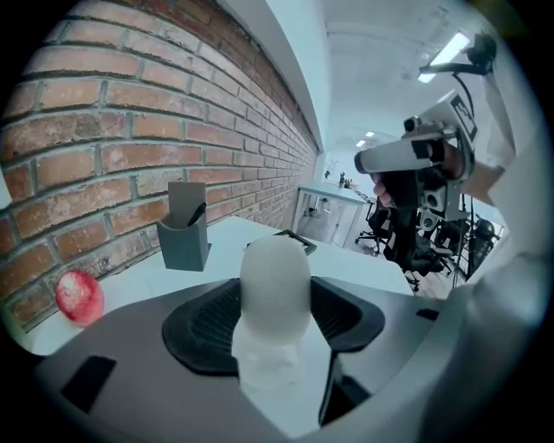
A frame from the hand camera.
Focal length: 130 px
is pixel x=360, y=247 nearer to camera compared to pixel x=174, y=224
no

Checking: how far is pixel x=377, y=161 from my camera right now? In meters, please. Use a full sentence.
The distance from the camera to pixel x=377, y=161 comes out to 0.097 meters.

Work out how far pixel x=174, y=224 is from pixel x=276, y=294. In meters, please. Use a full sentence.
The actual distance between pixel x=174, y=224 and pixel x=276, y=294 is close to 0.259 meters.

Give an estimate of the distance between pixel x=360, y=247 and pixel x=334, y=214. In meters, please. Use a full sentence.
The estimated distance from pixel x=334, y=214 to pixel x=360, y=247 is 1.428 meters.

